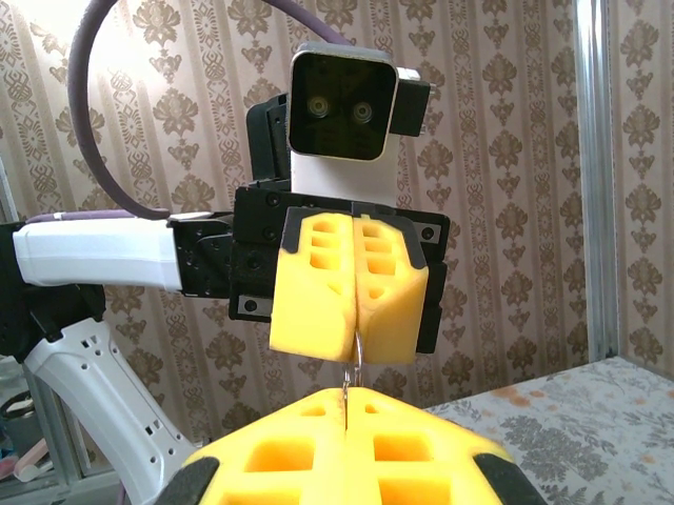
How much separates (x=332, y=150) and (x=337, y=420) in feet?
0.418

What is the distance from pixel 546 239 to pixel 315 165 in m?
0.747

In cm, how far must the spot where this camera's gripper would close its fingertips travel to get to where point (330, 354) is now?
2.4

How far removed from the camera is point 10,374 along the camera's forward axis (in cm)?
76.6

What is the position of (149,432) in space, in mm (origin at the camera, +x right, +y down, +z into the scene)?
(-184, 174, 392)

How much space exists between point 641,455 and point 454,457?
0.658 metres

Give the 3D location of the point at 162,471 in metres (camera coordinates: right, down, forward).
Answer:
(-0.166, 0.206, 0.381)

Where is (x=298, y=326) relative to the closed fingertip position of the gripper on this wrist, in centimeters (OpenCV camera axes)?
(-1.4, -1.3, 3.1)

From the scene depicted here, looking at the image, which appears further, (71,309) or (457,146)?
(457,146)

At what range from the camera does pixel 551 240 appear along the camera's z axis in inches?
32.06

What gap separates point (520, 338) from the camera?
2.734 feet

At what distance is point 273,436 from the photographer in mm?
71

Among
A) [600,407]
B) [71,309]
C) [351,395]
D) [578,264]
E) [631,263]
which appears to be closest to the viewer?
[351,395]

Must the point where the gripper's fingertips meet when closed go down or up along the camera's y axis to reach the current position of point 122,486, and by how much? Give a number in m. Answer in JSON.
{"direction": "down", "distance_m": 0.190}

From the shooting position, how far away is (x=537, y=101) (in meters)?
0.766

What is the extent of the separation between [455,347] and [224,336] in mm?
438

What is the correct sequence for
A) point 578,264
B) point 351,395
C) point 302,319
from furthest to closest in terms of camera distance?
point 578,264 > point 302,319 > point 351,395

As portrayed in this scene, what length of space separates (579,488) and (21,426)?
0.888 meters

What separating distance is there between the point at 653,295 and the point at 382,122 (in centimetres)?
80.8

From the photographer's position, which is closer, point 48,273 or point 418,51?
point 48,273

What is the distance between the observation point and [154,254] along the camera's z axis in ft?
1.004

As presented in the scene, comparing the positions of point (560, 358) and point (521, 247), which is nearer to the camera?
point (521, 247)

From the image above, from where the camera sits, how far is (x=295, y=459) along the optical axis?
0.241ft

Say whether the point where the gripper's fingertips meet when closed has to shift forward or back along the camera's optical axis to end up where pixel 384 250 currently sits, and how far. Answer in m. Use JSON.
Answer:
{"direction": "forward", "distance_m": 0.056}

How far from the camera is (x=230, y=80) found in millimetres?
655

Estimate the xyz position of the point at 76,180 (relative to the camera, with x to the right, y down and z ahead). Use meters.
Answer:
(-0.410, -0.112, 0.633)

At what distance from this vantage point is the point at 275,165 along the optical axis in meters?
0.265
